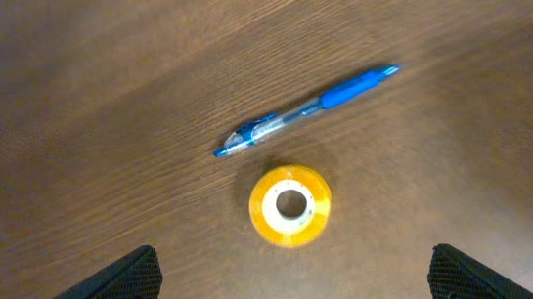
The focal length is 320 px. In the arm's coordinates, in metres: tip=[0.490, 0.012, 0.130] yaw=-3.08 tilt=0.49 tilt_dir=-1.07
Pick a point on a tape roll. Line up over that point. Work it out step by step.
Tape roll: at (288, 232)
Going straight down, the gripper lands at: (338, 193)
Gap right in the image ~ -0.033 m
Gap up in the image ~ -0.025 m
Image right, in the arm's axes = (cos(yaw), sin(yaw)) = (cos(-3.08), sin(-3.08)) = (-0.998, -0.062)
Image up, in the arm's axes = (-sin(yaw), cos(yaw)) = (0.062, -0.998)
Move = gap right * image right + gap up * image up = -0.033 * (-0.998, -0.062) + (-0.025) * (0.062, -0.998) = (0.031, 0.027) m
New position = tip + move = (0.490, 0.012) + (0.031, 0.027) = (0.521, 0.039) m
Length of the move = sqrt(0.031**2 + 0.027**2) = 0.041 m
Lined up before the move (within 0.02 m)? 0.041 >= 0.02, so no
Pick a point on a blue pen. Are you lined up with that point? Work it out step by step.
Blue pen: at (251, 134)
Going straight down, the gripper lands at: (338, 193)
Gap right in the image ~ -0.062 m
Gap up in the image ~ 0.042 m
Image right, in the arm's axes = (cos(yaw), sin(yaw)) = (cos(-3.08), sin(-3.08)) = (-0.998, -0.062)
Image up, in the arm's axes = (-sin(yaw), cos(yaw)) = (0.062, -0.998)
Move = gap right * image right + gap up * image up = -0.062 * (-0.998, -0.062) + 0.042 * (0.062, -0.998) = (0.064, -0.038) m
New position = tip + move = (0.490, 0.012) + (0.064, -0.038) = (0.554, -0.026) m
Length of the move = sqrt(0.064**2 + (-0.038)**2) = 0.074 m
Lined up (within 0.02 m)? 0.074 >= 0.02, so no
